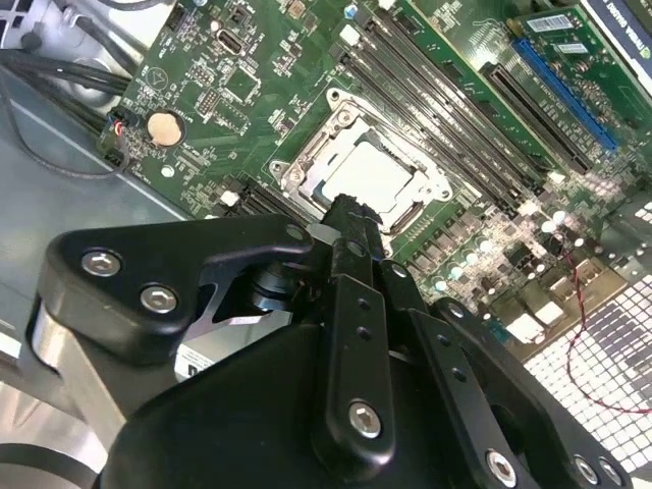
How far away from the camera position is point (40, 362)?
7.6 centimetres

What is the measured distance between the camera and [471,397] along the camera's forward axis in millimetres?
77

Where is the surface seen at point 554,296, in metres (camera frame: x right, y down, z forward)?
(0.157, 0.037, 0.273)

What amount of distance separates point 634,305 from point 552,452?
21.2cm

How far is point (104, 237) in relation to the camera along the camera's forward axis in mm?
75

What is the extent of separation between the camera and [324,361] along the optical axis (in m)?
0.074

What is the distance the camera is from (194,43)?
0.224 metres

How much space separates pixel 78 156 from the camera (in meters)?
0.236

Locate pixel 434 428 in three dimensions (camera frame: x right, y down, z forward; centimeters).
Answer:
(2.0, 3.4, 7.4)

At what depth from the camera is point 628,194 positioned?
26.0 cm

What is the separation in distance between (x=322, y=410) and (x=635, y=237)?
0.895 ft

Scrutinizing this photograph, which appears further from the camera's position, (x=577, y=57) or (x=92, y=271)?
(x=577, y=57)

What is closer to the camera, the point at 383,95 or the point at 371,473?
the point at 371,473

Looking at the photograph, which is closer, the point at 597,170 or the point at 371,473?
the point at 371,473

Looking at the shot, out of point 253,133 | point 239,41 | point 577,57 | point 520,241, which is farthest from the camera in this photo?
point 520,241

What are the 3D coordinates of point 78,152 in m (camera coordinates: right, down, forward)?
(-0.146, -0.054, 0.239)

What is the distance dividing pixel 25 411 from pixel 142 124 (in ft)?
0.743

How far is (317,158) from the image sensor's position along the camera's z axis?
24.6 cm

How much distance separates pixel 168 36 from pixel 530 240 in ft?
0.852

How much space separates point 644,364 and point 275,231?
0.227 meters

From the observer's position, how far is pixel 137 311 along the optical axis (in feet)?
0.214

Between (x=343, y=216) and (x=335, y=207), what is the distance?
0.042 feet

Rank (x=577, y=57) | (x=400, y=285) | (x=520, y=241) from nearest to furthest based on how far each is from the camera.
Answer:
1. (x=400, y=285)
2. (x=577, y=57)
3. (x=520, y=241)
